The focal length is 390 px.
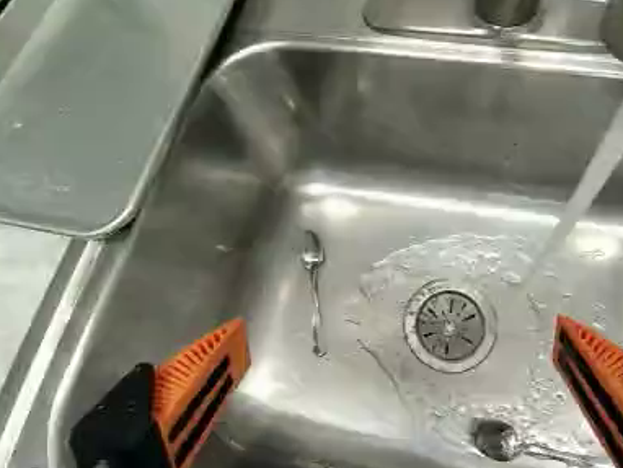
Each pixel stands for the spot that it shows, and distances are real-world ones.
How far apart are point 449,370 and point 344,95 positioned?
322 millimetres

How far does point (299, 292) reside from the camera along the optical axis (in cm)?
48.3

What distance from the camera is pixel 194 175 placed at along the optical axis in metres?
0.36

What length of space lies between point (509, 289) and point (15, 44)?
55.7 cm

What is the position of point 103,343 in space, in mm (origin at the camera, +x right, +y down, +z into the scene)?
(-143, 78, 308)

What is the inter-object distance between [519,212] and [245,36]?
13.46 inches

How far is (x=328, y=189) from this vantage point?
1.623 ft

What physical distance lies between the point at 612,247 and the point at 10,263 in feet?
1.85

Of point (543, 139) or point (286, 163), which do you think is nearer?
point (543, 139)

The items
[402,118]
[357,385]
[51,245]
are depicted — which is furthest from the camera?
[357,385]

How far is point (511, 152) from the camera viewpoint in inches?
14.46

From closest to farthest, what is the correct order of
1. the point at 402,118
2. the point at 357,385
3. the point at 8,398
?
the point at 8,398 → the point at 402,118 → the point at 357,385

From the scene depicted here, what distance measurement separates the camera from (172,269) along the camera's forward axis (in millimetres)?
354

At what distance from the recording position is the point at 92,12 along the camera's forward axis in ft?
1.40

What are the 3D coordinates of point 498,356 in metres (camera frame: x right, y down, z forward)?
(0.211, 0.141, 0.403)

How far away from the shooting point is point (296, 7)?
368mm

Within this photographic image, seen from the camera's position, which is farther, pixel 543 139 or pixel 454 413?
pixel 454 413

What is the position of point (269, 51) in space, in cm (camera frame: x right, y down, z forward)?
(-3.5, -16.6, 36.6)

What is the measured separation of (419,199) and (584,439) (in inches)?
12.54

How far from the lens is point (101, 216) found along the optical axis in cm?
32.2

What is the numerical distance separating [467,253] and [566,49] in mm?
238

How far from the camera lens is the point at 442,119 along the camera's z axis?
0.36 metres
